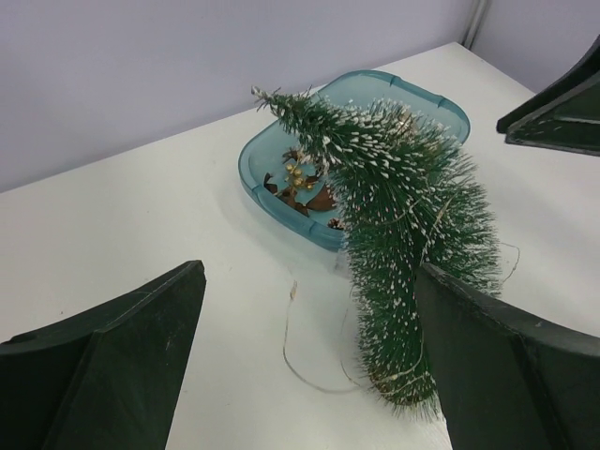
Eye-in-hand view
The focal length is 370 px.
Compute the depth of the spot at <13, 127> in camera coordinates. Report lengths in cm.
55.0 centimeters

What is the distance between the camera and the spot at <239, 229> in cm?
56.2 centimeters

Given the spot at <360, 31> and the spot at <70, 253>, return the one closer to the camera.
the spot at <70, 253>

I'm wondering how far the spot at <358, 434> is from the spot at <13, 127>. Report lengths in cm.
64.7 centimeters

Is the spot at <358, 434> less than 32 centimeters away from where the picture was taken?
no

